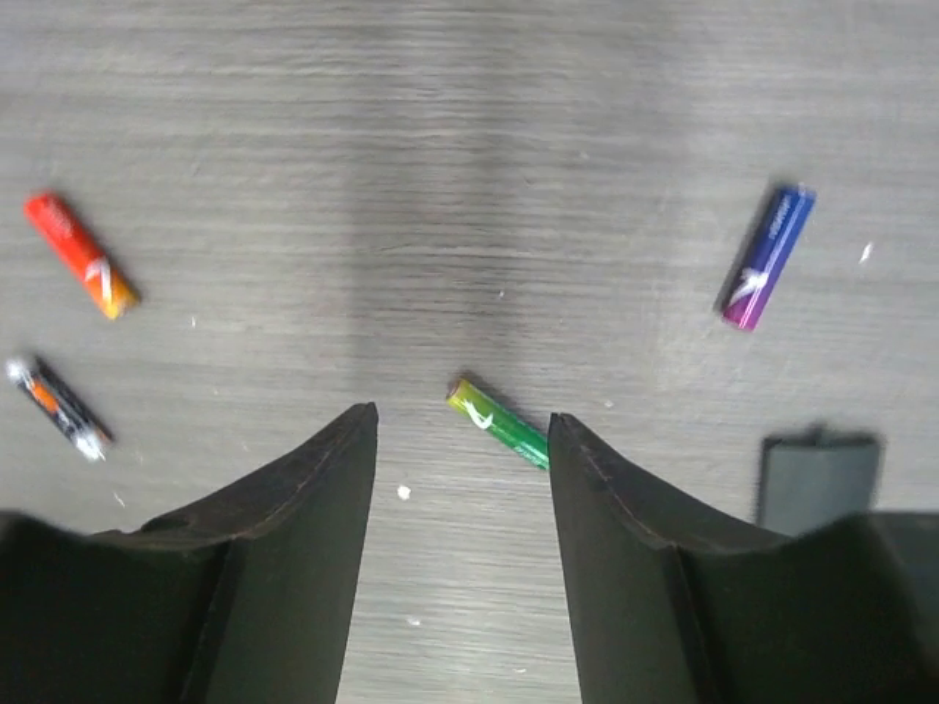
1. Camera distance of the green battery?
19.3 cm
